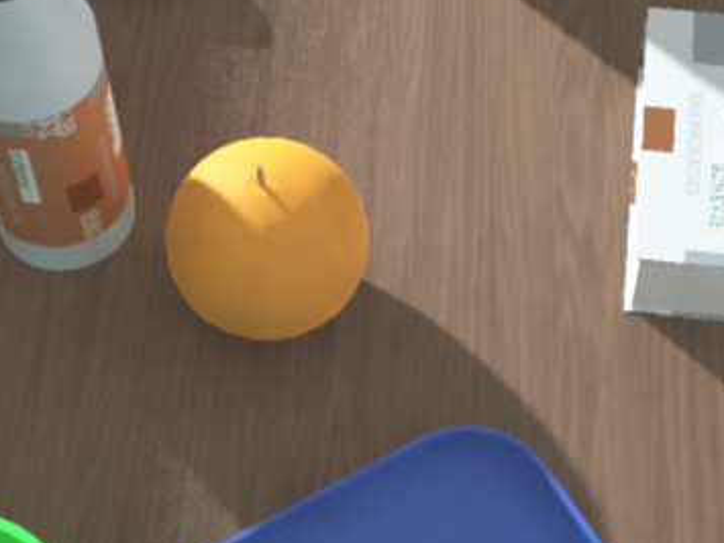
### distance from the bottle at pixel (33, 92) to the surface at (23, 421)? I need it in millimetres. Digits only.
123

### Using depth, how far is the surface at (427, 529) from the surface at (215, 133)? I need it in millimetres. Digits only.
193

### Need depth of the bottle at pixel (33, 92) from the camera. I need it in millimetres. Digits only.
596

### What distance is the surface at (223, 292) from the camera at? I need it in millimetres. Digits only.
619

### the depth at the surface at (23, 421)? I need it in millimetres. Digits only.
646

